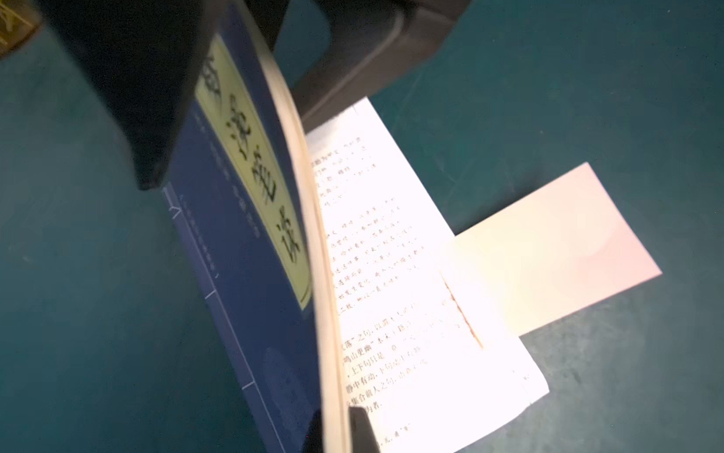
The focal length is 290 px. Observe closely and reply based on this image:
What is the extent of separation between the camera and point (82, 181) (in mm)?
182

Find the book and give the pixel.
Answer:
[240,290]

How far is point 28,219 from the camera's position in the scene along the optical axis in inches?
7.16

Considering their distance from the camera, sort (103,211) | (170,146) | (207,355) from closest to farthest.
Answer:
(170,146)
(207,355)
(103,211)

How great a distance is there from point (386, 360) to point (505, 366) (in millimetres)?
55

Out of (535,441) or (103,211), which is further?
(103,211)

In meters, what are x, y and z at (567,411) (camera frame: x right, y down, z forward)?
(0.092, 0.077, 0.134)

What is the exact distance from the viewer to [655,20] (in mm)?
162

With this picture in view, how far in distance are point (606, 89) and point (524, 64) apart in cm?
4.1

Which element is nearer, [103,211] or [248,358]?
[248,358]

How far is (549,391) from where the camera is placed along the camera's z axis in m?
0.136

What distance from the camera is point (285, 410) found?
0.468 feet

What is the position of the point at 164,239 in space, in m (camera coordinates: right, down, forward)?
(-0.118, 0.007, 0.169)

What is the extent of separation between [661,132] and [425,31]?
0.494ft

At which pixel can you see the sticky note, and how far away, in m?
(557, 244), 0.145 m

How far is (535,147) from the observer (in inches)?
6.15

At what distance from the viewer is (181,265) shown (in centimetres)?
16.5

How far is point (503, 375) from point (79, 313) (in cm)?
23.8

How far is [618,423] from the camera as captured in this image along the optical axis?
13.2cm
